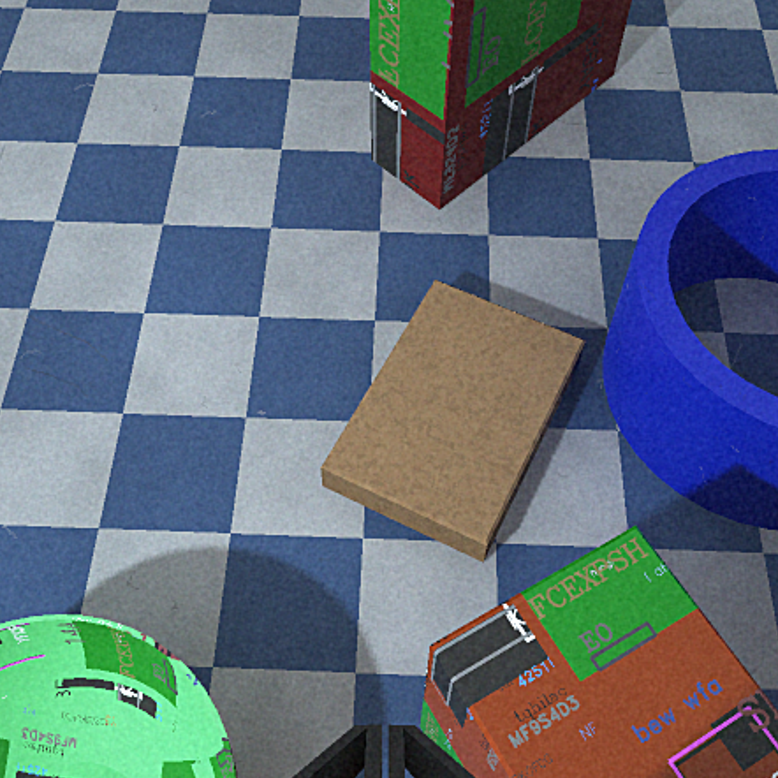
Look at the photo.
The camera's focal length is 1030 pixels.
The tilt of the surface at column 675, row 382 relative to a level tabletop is 90 degrees.
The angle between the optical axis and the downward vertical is 31 degrees.
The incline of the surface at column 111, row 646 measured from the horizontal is 77 degrees.
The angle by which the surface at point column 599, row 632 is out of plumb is 90 degrees.
